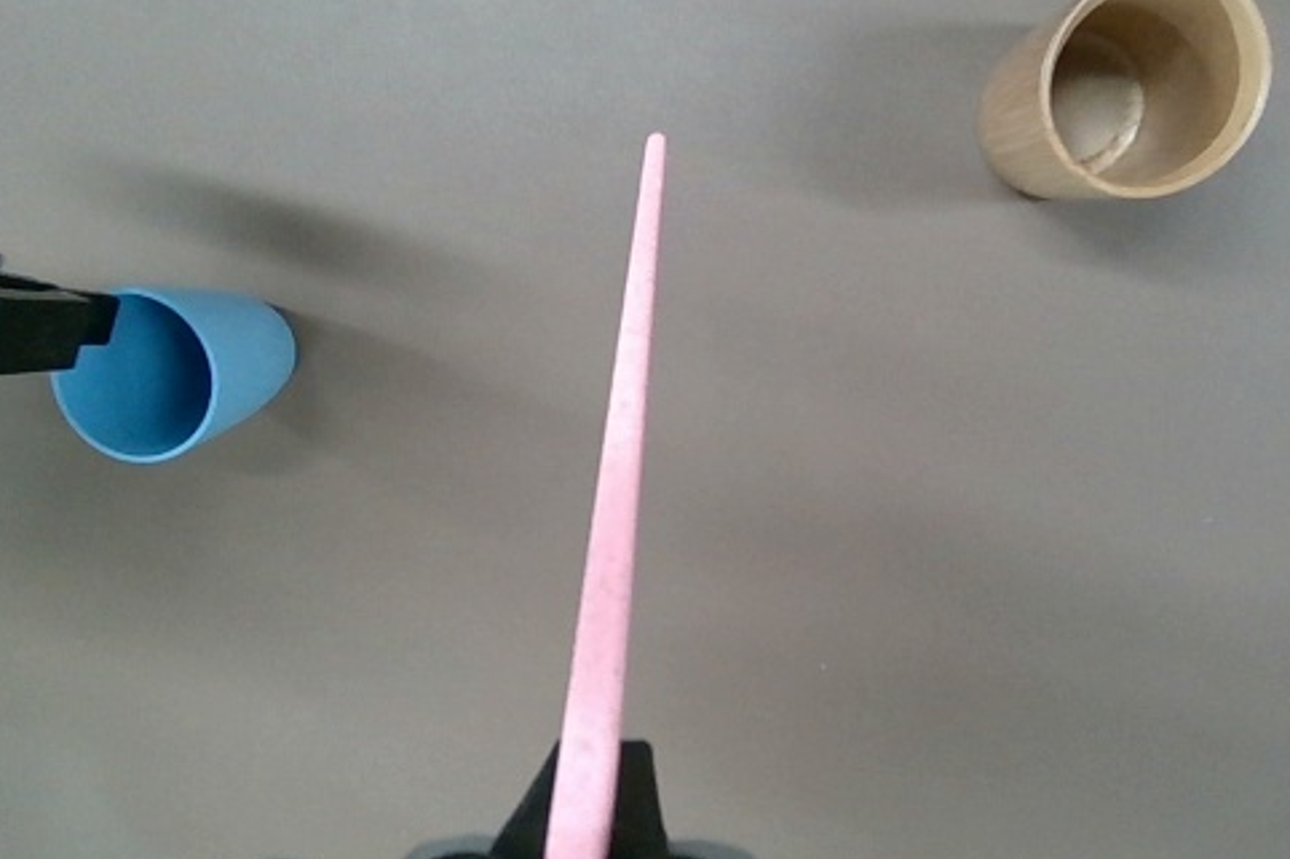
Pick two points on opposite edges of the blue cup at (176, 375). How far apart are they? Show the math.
Actual span ~ 10.7 cm
Edge pixels: (54, 375), (290, 375)
Apparent span = 290 - 54 = 236 px
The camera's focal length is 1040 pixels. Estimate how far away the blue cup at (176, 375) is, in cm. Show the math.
Depth = focal length * actual span / apparent span = 1040 * 10.7 / 236 = 47.2 cm
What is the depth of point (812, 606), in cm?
55.4
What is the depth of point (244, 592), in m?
0.586
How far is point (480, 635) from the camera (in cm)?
57.7
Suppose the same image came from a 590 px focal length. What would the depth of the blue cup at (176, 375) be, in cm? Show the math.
Depth = focal length * actual span / apparent span = 590 * 10.7 / 236 = 26.8 cm
